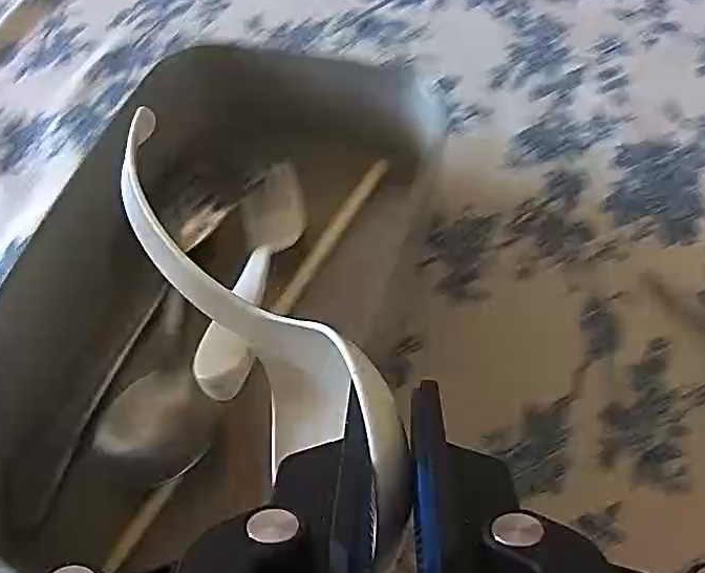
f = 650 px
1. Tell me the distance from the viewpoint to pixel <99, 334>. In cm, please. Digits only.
24.5
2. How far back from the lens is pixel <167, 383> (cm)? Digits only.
21.8
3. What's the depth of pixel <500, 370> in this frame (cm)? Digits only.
22.8
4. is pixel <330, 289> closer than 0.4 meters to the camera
yes
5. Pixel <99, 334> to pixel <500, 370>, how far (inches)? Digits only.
6.1
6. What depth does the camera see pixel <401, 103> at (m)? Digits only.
0.240
